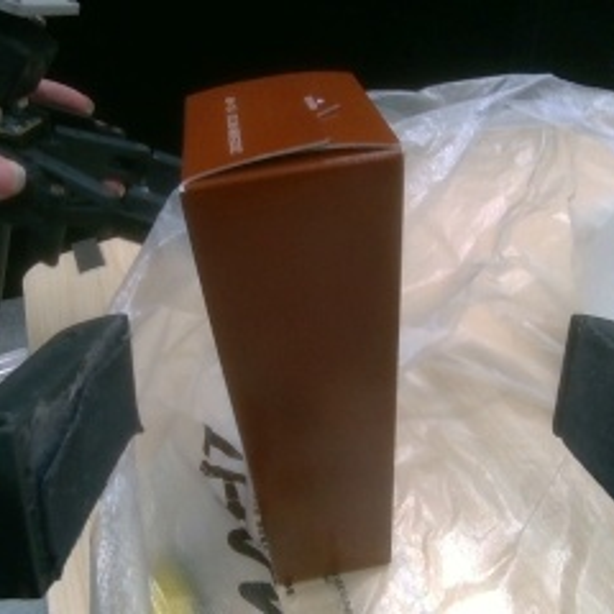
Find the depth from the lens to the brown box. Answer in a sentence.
The brown box appears at a camera distance of 138 mm.
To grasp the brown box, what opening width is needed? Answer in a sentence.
A grasp on the brown box requires a jaw opening of about 48 mm.
